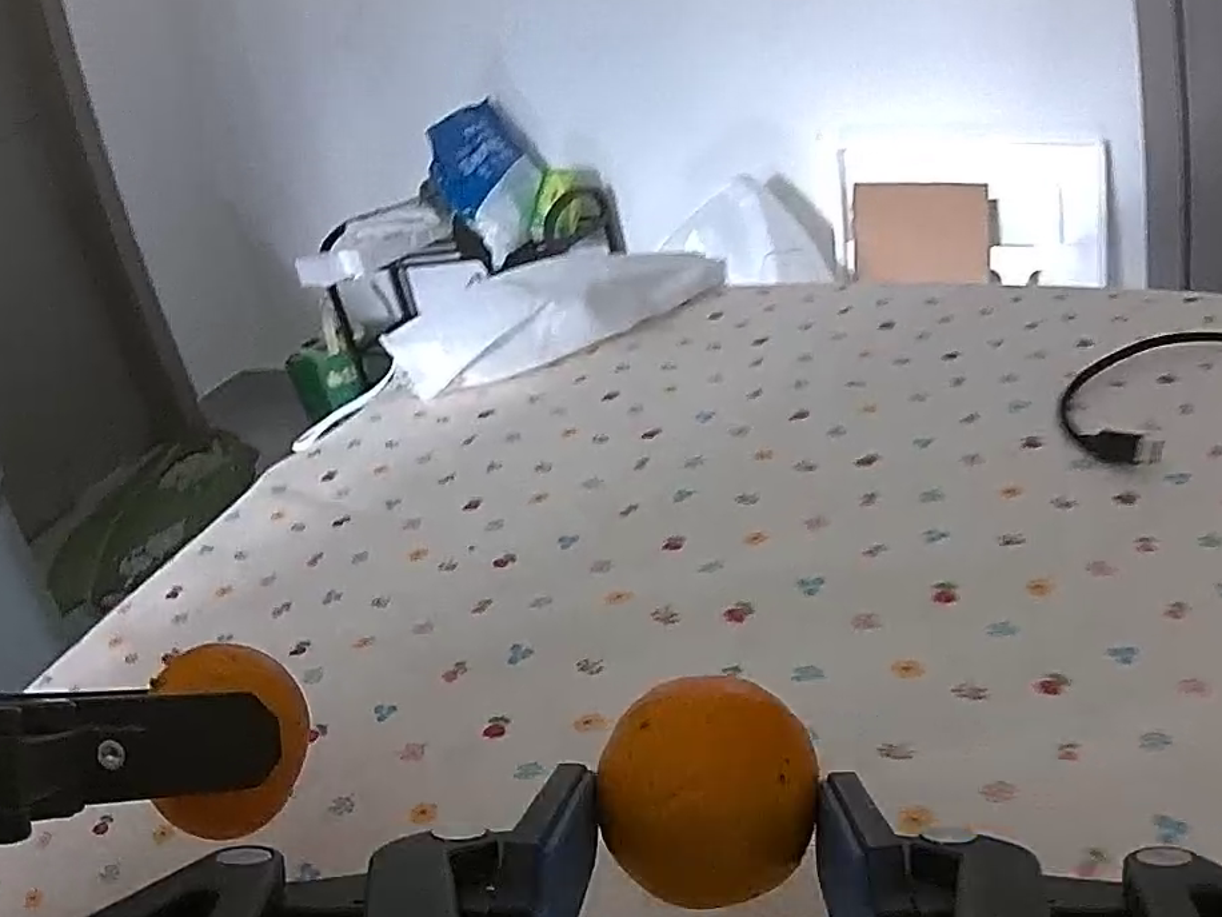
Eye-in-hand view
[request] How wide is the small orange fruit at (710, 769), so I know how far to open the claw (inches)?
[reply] Approx. 1.1 inches
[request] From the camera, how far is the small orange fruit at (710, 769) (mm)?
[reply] Approx. 125 millimeters
